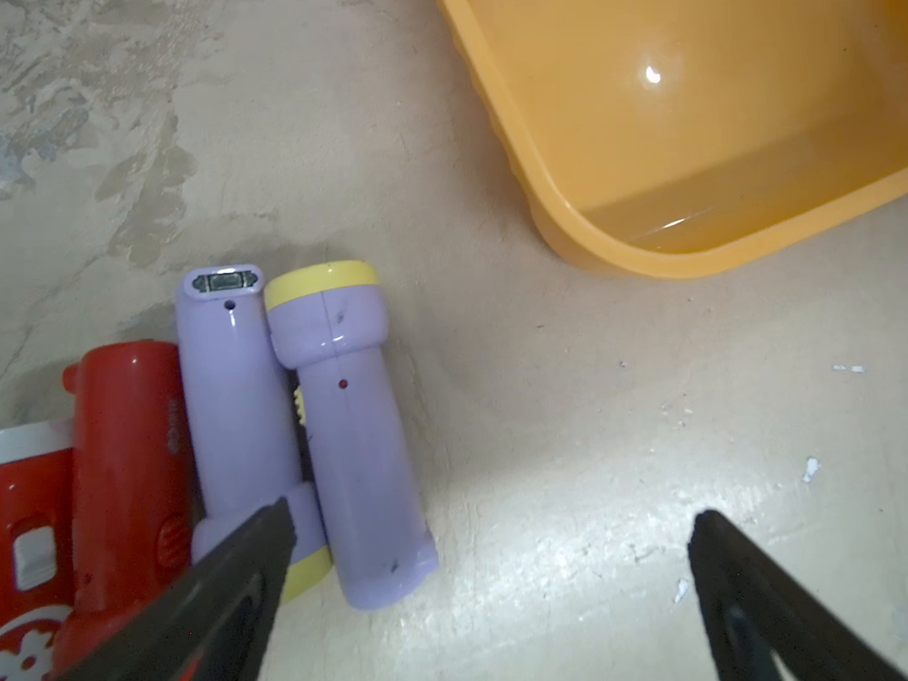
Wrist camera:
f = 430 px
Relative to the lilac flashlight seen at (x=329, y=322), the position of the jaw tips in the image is lower.
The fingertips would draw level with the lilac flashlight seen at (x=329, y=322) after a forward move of 7.3 cm.
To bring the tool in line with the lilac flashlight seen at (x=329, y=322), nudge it left.
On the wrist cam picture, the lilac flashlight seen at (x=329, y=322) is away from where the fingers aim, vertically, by 0.8 cm up.
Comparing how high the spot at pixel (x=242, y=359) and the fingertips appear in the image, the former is higher.
